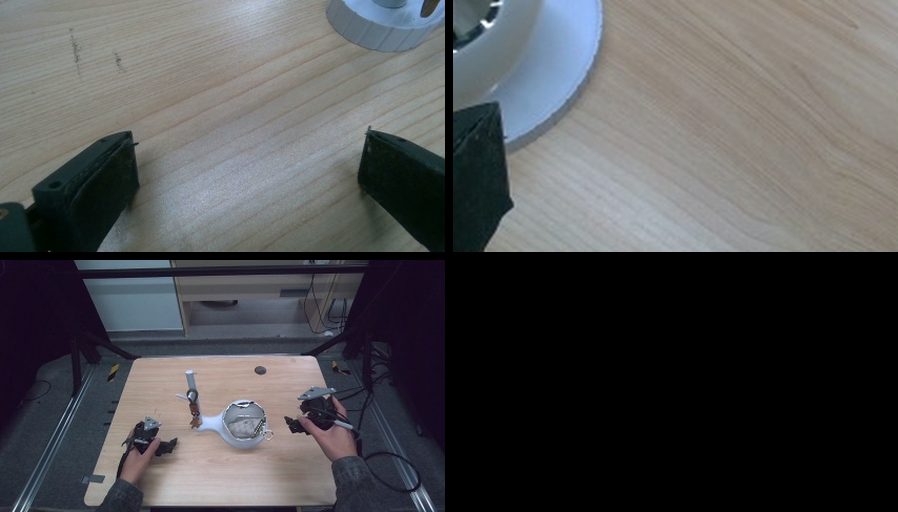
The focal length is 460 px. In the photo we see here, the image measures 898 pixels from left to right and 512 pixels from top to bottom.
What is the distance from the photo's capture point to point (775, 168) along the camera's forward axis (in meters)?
0.26

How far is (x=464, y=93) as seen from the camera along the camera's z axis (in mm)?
168

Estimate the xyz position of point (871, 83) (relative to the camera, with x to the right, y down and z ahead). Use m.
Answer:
(0.126, -0.028, 0.294)

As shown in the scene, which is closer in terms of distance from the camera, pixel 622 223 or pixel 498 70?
pixel 498 70

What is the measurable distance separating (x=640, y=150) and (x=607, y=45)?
6.7 centimetres

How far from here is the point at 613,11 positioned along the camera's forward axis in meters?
0.27

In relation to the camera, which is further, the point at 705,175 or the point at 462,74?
the point at 705,175

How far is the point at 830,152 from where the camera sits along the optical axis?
27.1 centimetres

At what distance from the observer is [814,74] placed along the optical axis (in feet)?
0.94

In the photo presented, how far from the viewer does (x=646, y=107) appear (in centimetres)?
25.6

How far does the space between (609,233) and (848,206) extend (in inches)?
5.26

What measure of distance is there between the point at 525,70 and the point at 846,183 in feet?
0.62

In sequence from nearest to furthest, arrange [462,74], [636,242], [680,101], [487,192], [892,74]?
[487,192]
[462,74]
[636,242]
[680,101]
[892,74]

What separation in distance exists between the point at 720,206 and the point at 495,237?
0.11m

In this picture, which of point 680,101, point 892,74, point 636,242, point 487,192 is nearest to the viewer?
point 487,192

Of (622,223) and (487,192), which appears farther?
(622,223)

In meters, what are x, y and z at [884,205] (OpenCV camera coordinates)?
(0.119, 0.045, 0.266)

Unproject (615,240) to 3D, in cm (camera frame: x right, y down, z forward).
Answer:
(-3.0, 5.6, 22.9)

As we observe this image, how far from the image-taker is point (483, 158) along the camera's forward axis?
0.270ft

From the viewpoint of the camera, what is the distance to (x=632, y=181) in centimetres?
24.0

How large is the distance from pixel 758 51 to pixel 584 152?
125 mm

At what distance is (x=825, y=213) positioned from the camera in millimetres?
257
